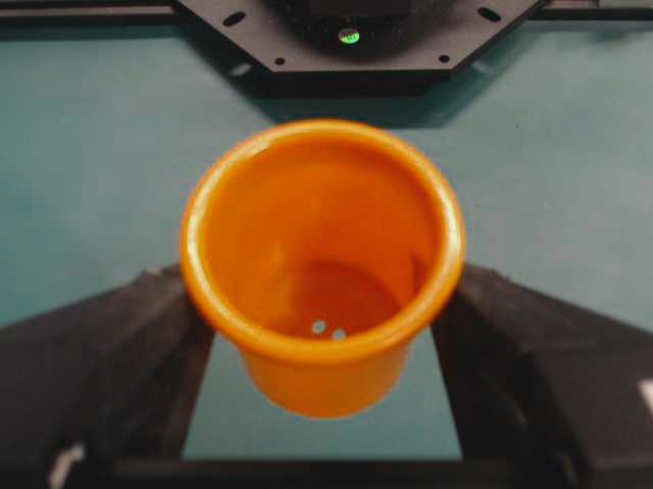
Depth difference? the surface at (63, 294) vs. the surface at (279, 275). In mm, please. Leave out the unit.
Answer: 85
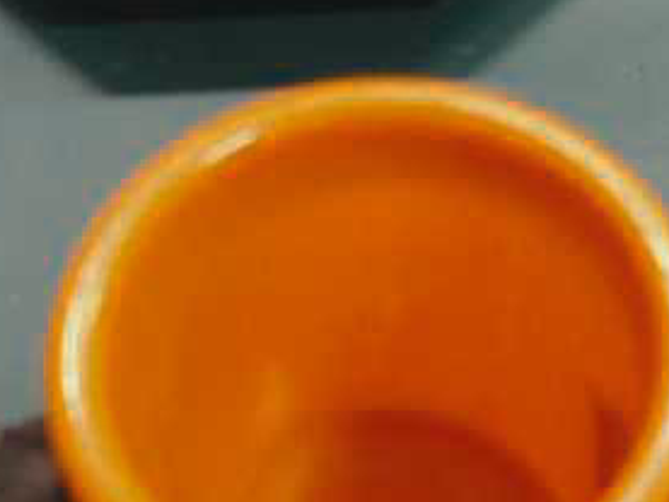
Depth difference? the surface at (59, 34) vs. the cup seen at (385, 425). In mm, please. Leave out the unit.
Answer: 157
